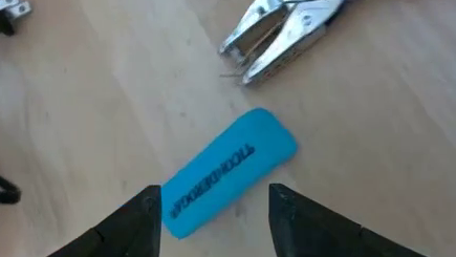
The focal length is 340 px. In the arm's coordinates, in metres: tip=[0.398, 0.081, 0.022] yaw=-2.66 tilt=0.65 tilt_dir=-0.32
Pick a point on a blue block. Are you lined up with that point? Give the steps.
Blue block: pixel (225, 171)
Spot straight below the gripper: (231, 193)
Error right in the image ≈ -0.001 m
Error up in the image ≈ 0.009 m
Image right, in the arm's axes = (cos(yaw), sin(yaw)) = (cos(-2.66), sin(-2.66)) = (-0.886, -0.463)
Image up, in the arm's axes = (-sin(yaw), cos(yaw)) = (0.463, -0.886)
Move = error right · image right + error up · image up = -0.001 · (-0.886, -0.463) + 0.009 · (0.463, -0.886) = (0.005, -0.008) m
New position = tip + move = (0.398, 0.081) + (0.005, -0.008) = (0.403, 0.073) m
Length of the move = √(0.005² + (-0.008)²) = 0.009 m
Lined up (within 0.02 m)? 0.009 < 0.02, so yes
